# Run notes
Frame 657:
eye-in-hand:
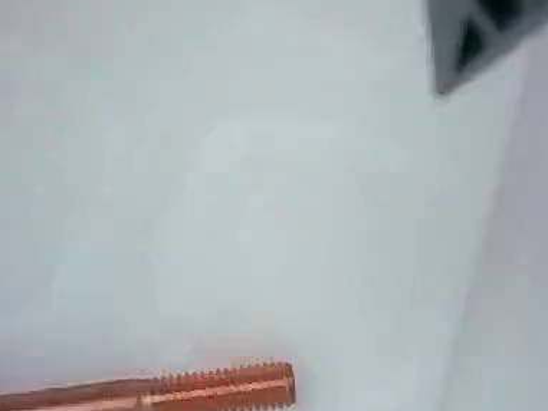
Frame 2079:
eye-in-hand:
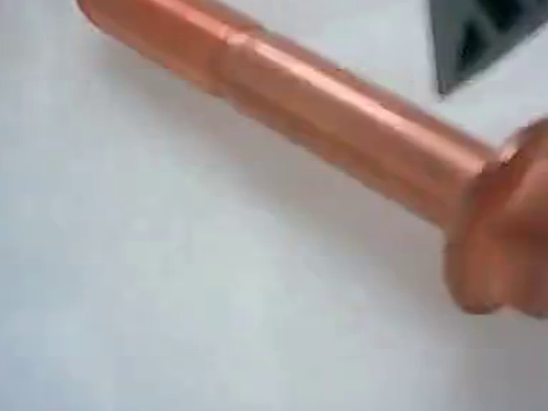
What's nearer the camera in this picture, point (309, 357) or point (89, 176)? Point (89, 176)
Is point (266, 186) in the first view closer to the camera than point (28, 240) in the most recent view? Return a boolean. False
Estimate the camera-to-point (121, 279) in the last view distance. 6.8 inches
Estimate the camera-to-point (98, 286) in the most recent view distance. 6.8 inches
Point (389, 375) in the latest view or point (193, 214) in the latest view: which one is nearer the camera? Point (193, 214) in the latest view
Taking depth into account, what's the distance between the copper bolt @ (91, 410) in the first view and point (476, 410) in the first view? 5.7 inches
